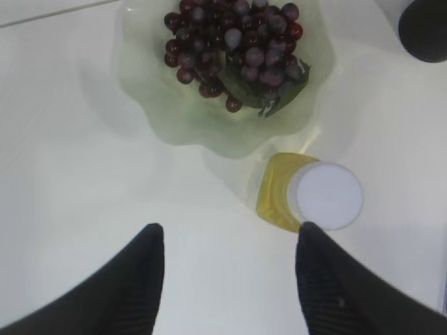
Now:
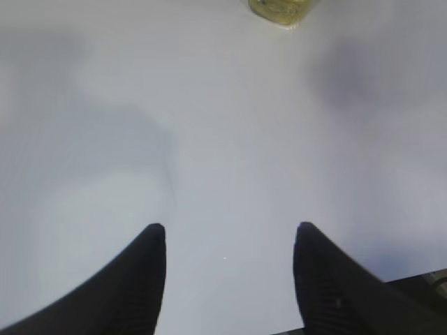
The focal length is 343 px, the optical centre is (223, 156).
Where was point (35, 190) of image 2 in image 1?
out of view
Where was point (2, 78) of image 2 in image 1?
[21, 285]
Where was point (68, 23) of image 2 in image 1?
[80, 229]
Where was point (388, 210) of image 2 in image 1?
out of view
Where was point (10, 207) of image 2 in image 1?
out of view
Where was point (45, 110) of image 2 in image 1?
hidden
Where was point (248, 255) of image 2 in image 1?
out of view
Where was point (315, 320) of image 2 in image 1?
on the gripper
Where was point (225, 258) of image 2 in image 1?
out of view
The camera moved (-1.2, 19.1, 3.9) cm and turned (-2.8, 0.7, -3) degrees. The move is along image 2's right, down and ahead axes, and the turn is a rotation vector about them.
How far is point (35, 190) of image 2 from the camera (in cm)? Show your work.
Same point in image 1: out of view, so can't triangulate
Depth by eye ≈ 34.4 cm
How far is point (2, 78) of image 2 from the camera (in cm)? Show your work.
Same point in image 1: (21, 285)
Lens distortion: small
Without the rotation = (21, 285) rotated by (2.8, -0.7, 3) degrees = (13, 256)
Parallax in y = 256 − 78 = 178 px
Pixels from centre = 256 − 156 = 100 px
Depth = (focal length × move down − pixels from centre × move ahead) / parallax = (343 × 19.1 − 100 × 3.9) / 178 = (6551.3 − 390) / 178 = 6161.3 / 178 = 34.6 cm
